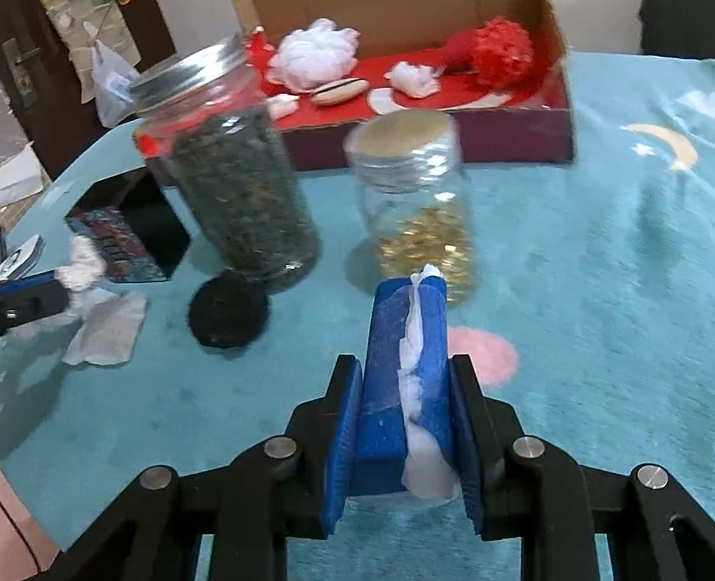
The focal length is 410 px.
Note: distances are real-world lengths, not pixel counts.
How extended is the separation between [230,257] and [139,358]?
85 millimetres

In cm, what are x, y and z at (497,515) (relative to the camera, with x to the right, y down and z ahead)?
(2.4, 4.1, 6.4)

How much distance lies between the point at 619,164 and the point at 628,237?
69 mm

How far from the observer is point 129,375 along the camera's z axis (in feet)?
0.688

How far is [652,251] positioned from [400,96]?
0.260 meters

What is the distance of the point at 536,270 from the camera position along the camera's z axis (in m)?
0.178

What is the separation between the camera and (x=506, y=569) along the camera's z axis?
0.337 feet

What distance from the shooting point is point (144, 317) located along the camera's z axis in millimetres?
240

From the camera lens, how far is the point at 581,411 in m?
0.130

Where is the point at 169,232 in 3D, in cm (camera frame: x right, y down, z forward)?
(-12.8, -3.7, 25.8)

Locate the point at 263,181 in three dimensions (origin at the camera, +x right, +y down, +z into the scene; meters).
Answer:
(-0.043, -0.049, 0.182)

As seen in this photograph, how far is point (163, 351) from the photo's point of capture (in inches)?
8.45

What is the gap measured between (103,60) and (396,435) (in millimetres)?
1583

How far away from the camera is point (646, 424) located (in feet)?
0.380

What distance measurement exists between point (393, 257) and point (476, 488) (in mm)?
111

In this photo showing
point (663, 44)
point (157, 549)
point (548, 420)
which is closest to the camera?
point (157, 549)

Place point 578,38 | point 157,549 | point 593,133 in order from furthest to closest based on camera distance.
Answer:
1. point 578,38
2. point 593,133
3. point 157,549

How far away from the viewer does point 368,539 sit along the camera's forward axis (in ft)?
0.406

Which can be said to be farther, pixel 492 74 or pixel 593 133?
pixel 492 74

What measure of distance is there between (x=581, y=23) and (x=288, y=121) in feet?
3.773

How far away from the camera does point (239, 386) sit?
0.605 feet

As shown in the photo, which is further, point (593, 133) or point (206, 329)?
point (593, 133)
